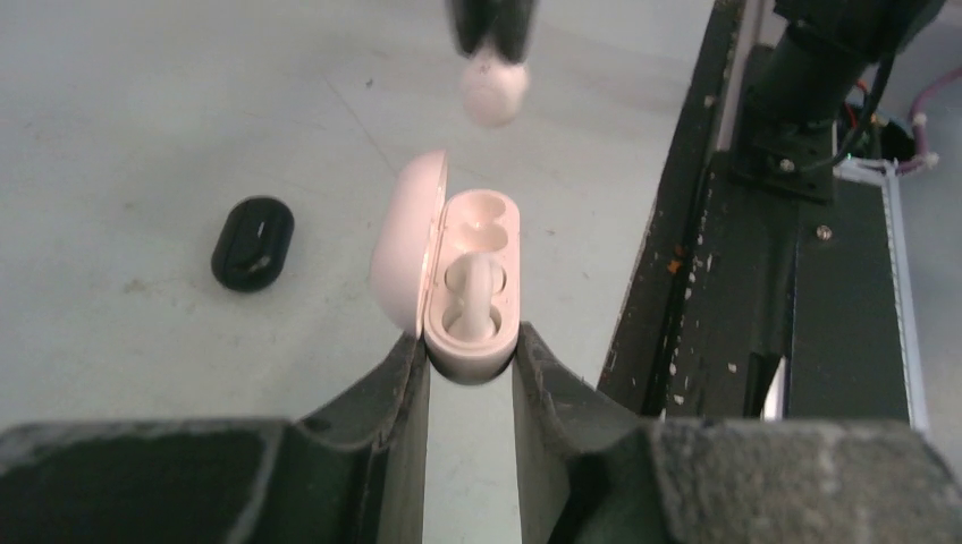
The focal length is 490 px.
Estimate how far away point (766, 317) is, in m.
0.284
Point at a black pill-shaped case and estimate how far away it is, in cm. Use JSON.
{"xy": [249, 257], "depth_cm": 27.4}
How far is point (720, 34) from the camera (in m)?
0.499
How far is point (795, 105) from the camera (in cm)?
35.9
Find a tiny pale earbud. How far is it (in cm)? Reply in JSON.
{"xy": [492, 79], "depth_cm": 11.6}
